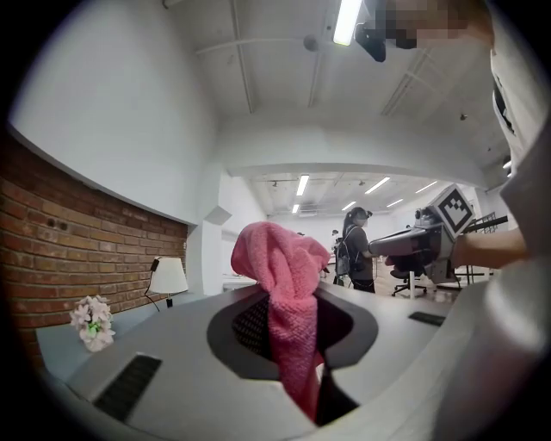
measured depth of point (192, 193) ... 42.8 inches.
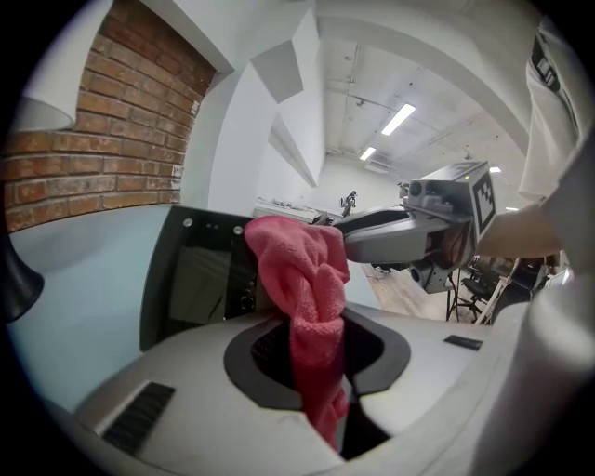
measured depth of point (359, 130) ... 119.6 inches.
